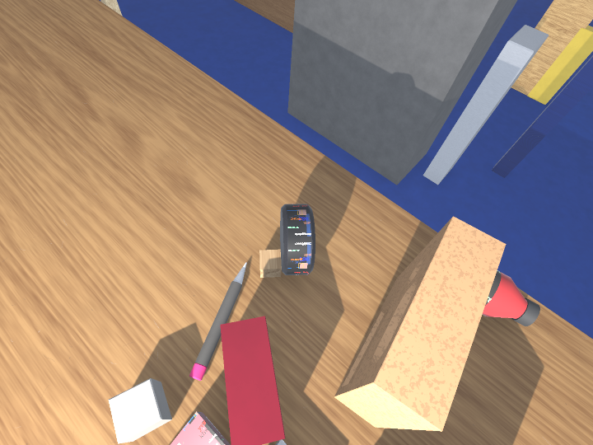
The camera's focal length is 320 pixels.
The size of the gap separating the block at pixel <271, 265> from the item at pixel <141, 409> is 6.0 in.
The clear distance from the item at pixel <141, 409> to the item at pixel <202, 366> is 1.1 in.
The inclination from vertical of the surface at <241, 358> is 90°.
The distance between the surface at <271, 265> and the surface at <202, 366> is 5.1 in.
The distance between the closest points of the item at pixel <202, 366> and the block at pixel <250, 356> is 0.4 in.
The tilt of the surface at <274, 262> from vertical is 90°.
